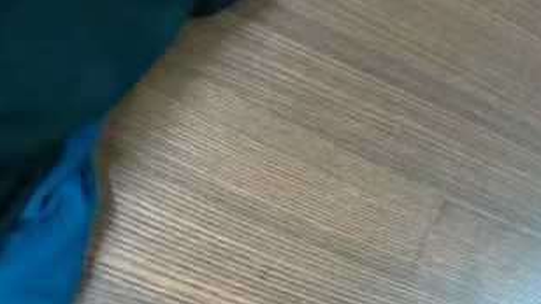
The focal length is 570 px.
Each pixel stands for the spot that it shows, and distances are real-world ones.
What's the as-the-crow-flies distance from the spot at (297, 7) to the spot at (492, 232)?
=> around 162 millimetres
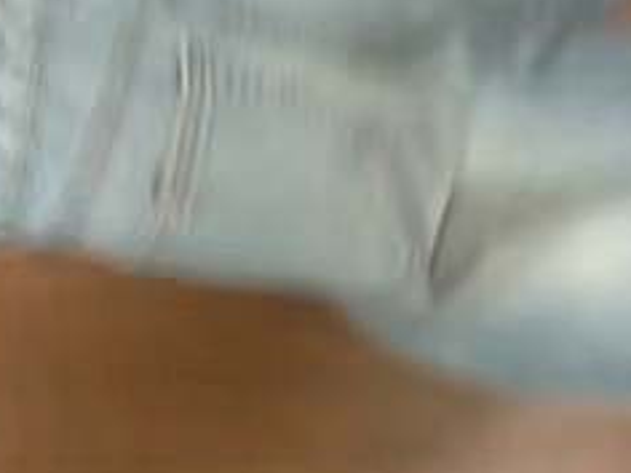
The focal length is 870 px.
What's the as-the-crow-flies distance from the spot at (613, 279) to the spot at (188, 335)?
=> around 244 millimetres
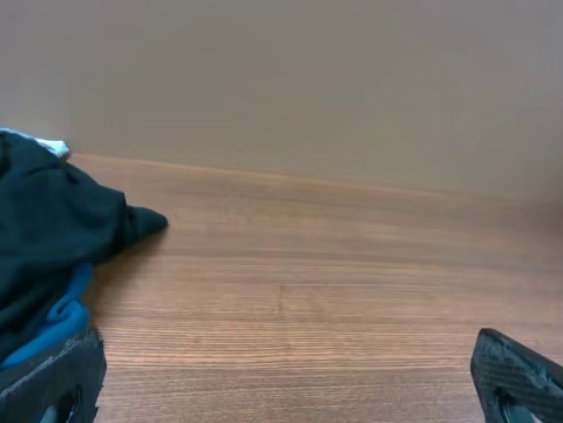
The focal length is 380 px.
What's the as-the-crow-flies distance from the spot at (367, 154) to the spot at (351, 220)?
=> around 154 millimetres
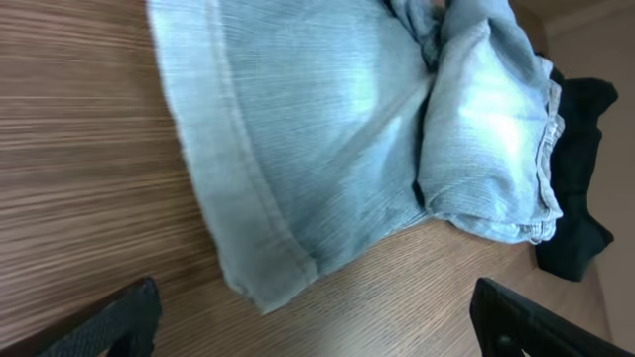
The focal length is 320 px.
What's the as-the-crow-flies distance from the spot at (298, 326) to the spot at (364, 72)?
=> around 179 millimetres
